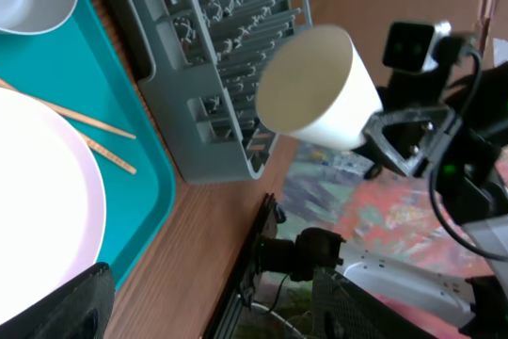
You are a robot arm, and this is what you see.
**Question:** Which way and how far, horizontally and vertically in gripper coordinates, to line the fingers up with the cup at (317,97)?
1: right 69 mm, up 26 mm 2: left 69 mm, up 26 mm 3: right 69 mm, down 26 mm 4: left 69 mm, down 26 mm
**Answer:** 1: right 69 mm, up 26 mm

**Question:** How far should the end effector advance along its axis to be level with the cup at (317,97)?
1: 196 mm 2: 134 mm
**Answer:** 2: 134 mm

